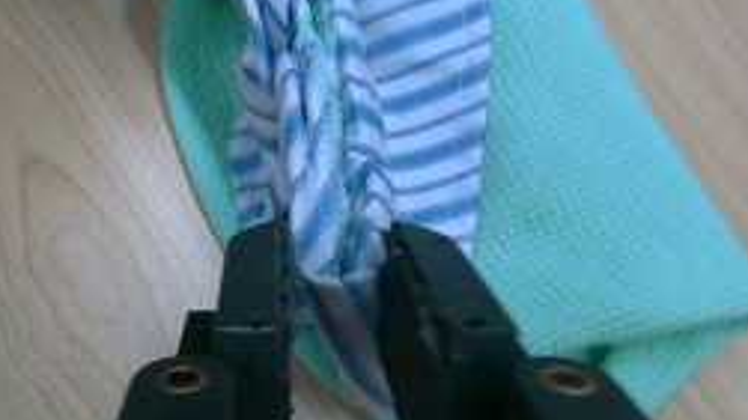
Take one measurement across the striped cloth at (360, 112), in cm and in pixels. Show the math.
Actual span ≈ 6.9 cm
Edge pixels: (233, 163), (488, 62)
Span in the image = sqrt((488 - 233)^2 + (163 - 62)^2) = 274 px
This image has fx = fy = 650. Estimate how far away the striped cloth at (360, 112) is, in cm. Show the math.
Depth = focal length * actual span / span in the image = 650 * 6.9 / 274 = 16.4 cm
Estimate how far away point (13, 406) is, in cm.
13.5
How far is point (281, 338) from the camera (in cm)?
7.7
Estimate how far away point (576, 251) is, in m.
0.16
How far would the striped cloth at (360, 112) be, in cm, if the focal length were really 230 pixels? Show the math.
Depth = focal length * actual span / span in the image = 230 * 6.9 / 274 = 5.8 cm
